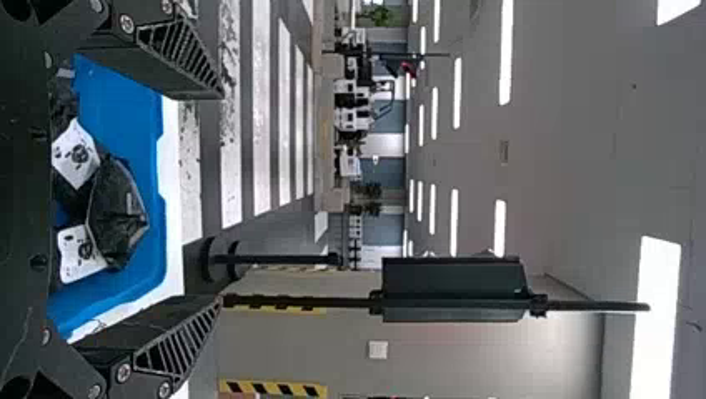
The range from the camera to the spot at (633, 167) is 2.23 m.
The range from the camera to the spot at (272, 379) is 2.61 m.
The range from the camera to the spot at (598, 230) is 2.56 m.
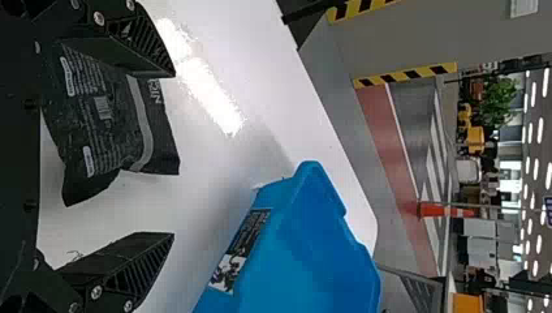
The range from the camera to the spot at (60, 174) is 0.19 m.
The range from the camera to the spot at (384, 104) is 3.39 m.
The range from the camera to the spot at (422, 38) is 2.03 m.
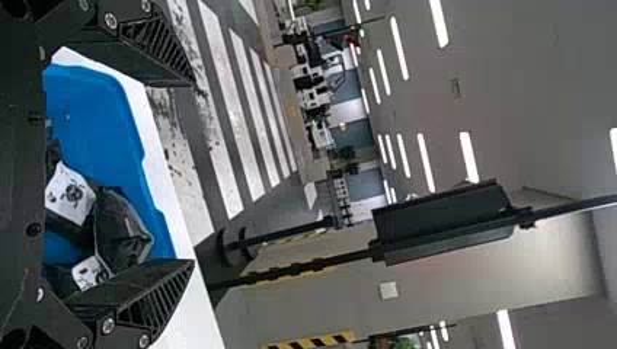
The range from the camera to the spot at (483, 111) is 3.60 m.
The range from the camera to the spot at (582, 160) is 2.22 m.
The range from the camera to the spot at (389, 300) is 2.50 m.
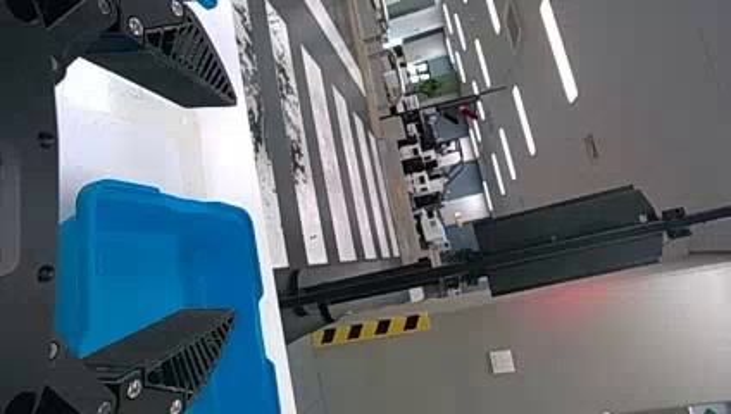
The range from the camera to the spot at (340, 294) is 1.73 m.
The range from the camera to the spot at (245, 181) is 0.68 m.
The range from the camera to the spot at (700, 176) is 2.51 m.
